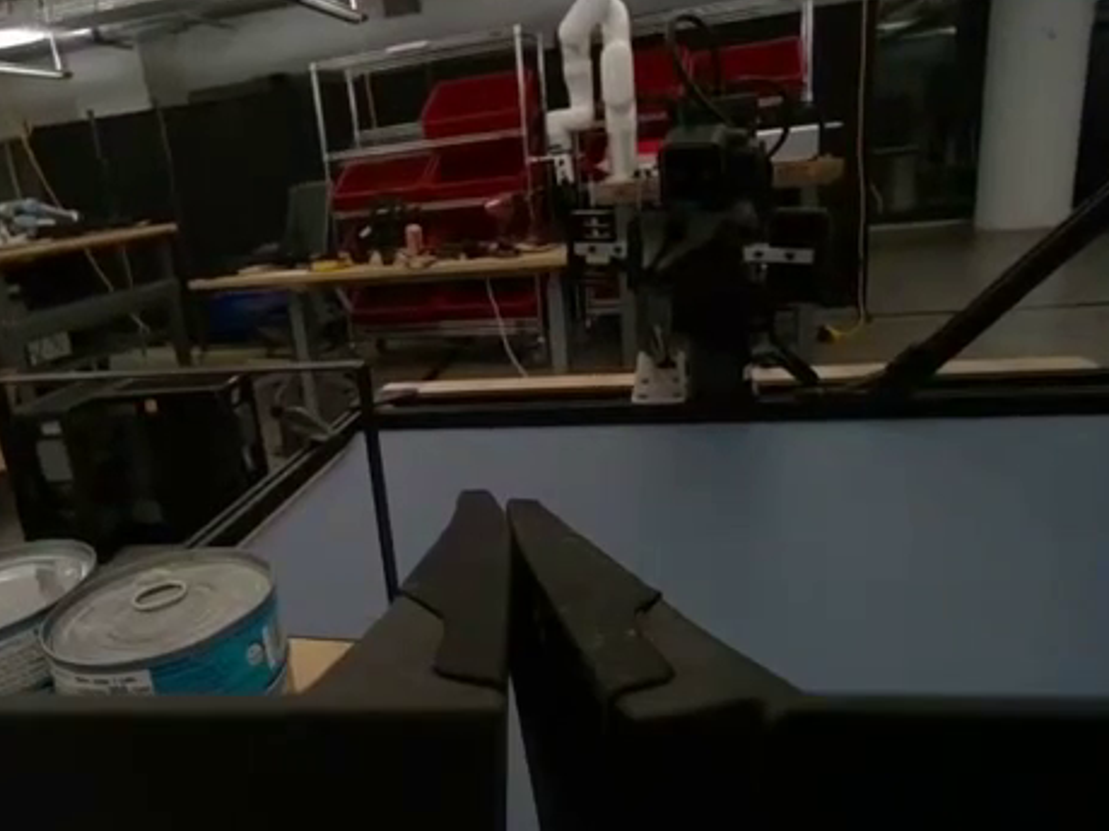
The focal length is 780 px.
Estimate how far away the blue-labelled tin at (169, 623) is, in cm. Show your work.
Actual span ≈ 8.8 cm
Edge pixels: (47, 623), (278, 623)
Span in pixels = 278 - 47 = 231 px
Depth = focal length × actual span / span in pixels = 780 × 8.8 / 231 = 29.7 cm
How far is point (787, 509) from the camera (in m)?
0.550
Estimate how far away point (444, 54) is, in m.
4.040
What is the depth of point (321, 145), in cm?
400.3
